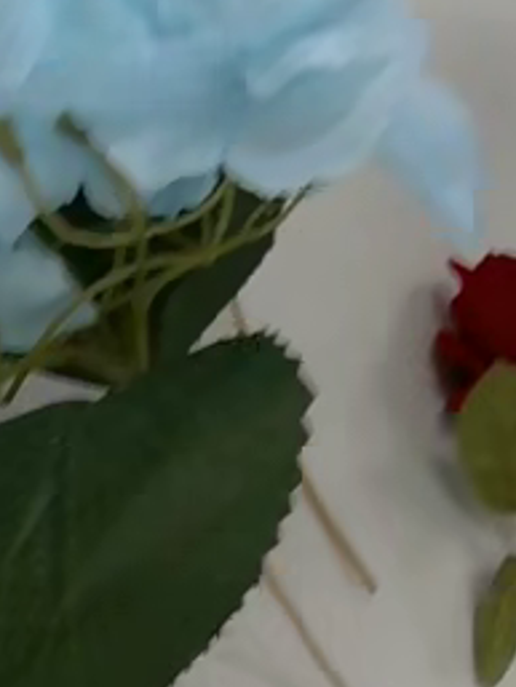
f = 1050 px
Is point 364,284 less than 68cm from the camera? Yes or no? Yes
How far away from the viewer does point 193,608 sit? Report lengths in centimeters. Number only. 17.9
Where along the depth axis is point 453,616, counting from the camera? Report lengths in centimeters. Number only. 39.9
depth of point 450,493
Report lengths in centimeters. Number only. 42.4
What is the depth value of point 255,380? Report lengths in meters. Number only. 0.193
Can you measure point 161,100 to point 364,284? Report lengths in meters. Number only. 0.229
